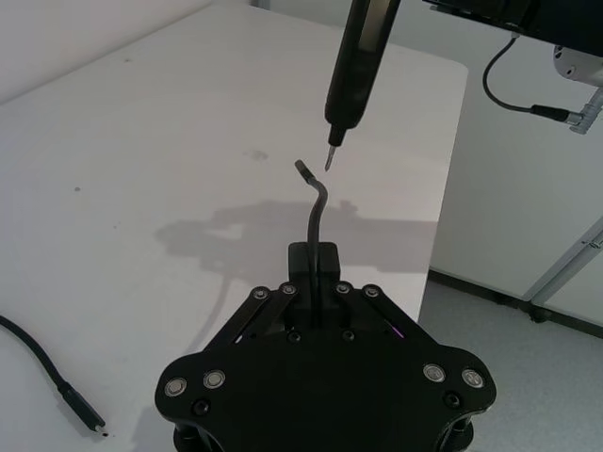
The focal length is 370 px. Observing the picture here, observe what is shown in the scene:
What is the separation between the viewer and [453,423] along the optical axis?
92 millimetres

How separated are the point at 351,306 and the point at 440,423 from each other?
5.7cm

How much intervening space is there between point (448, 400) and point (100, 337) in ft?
0.932

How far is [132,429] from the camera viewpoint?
0.254 meters

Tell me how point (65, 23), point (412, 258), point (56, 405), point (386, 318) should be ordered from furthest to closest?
point (65, 23) → point (412, 258) → point (56, 405) → point (386, 318)

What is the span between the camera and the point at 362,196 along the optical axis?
0.434 meters

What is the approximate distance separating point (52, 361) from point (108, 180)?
20.0cm

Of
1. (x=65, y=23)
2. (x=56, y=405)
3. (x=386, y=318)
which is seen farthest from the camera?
(x=65, y=23)

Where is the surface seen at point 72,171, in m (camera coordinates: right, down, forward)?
(-0.253, -0.062, 0.407)

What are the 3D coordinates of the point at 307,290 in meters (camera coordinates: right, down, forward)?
(0.003, 0.026, 0.154)

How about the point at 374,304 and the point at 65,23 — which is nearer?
the point at 374,304

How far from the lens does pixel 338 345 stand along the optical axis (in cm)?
11.2

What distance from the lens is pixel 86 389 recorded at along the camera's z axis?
269 millimetres

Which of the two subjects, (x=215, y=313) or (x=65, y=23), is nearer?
(x=215, y=313)

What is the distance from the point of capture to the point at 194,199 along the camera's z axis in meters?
0.402

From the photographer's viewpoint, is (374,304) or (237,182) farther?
(237,182)

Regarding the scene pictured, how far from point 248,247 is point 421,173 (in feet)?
0.824

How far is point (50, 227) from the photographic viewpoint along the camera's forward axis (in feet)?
1.162

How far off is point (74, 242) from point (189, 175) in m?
0.138

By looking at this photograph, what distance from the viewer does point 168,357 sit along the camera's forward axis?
289 mm

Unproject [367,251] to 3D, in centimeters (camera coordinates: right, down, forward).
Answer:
(6.8, 2.5, 37.7)

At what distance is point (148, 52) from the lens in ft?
2.032

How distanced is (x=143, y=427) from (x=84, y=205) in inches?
9.12
